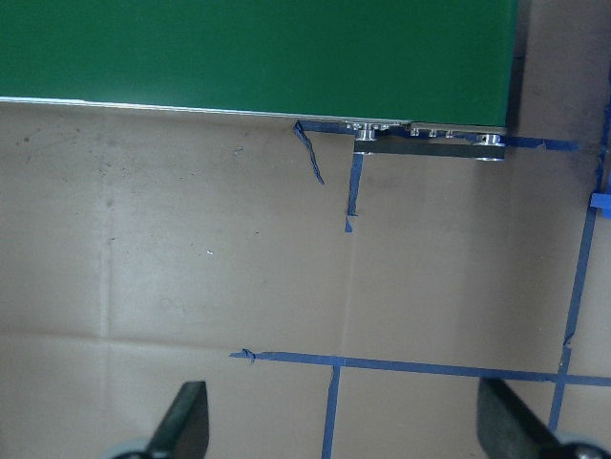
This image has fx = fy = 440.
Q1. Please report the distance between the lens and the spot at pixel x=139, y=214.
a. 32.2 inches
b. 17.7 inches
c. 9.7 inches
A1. b. 17.7 inches

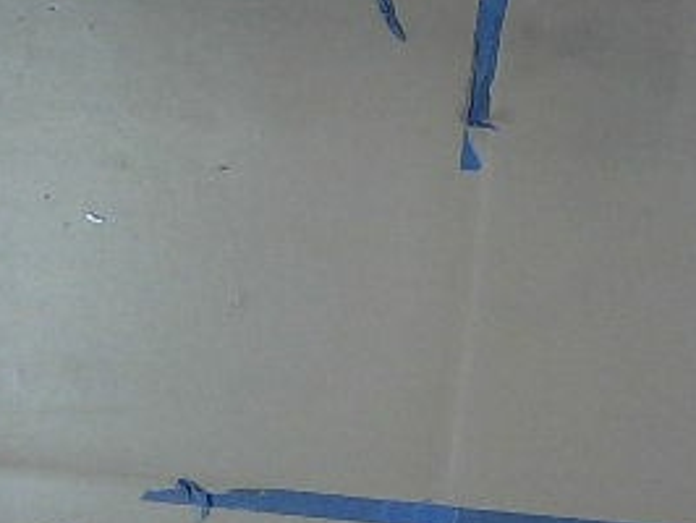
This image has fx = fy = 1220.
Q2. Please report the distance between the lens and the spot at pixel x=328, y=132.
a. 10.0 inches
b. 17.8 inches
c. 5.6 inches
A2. b. 17.8 inches

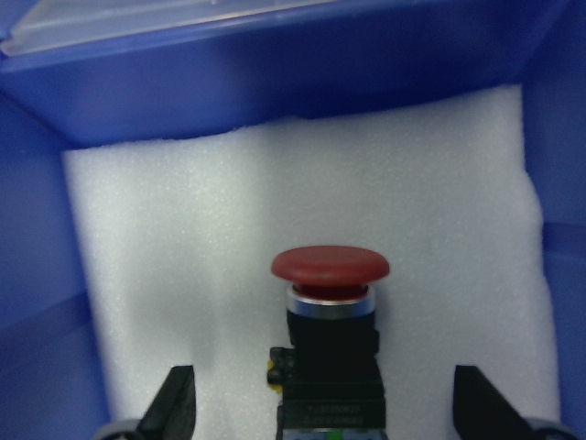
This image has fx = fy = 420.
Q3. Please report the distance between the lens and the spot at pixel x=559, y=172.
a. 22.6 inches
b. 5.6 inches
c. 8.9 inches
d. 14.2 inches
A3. b. 5.6 inches

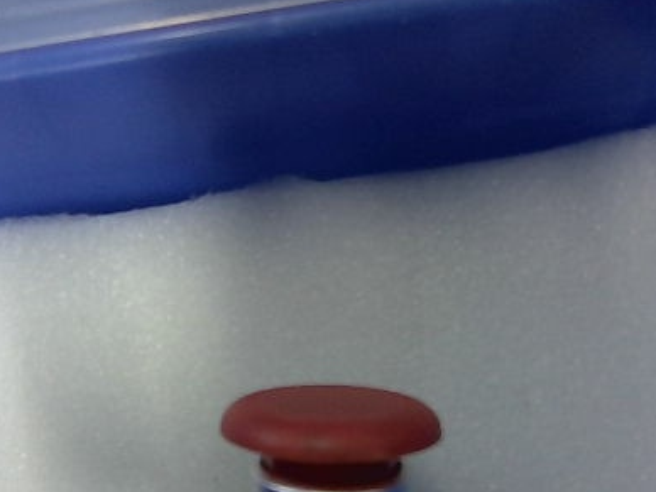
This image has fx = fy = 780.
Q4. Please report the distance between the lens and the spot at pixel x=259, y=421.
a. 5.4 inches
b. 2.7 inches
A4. a. 5.4 inches

